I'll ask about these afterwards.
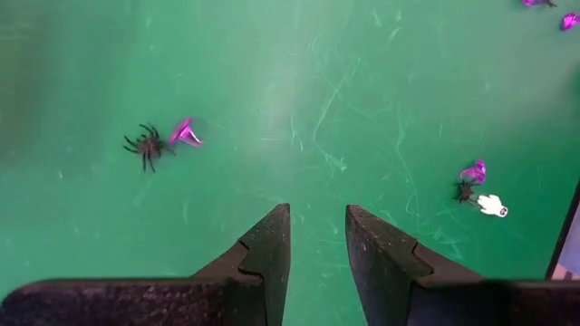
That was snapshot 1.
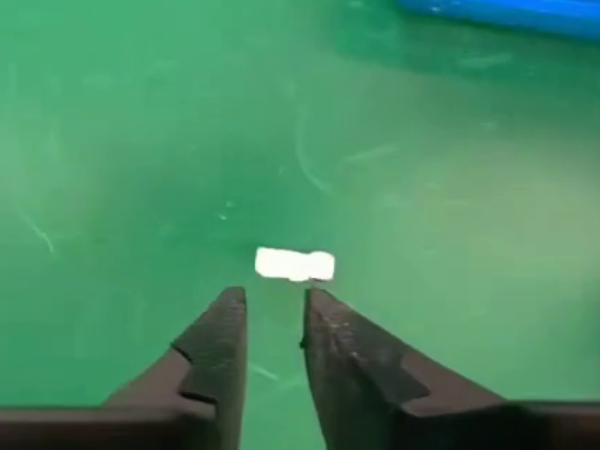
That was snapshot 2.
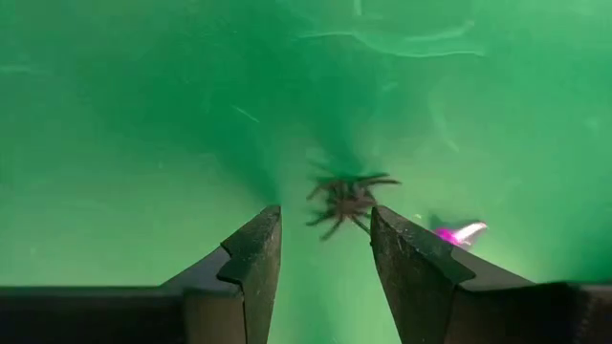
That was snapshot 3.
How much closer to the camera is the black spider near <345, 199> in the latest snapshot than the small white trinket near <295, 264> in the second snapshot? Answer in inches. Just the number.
4

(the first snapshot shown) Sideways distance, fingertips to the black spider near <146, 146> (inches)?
5 to the left

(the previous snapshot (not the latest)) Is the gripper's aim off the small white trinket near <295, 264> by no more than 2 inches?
yes

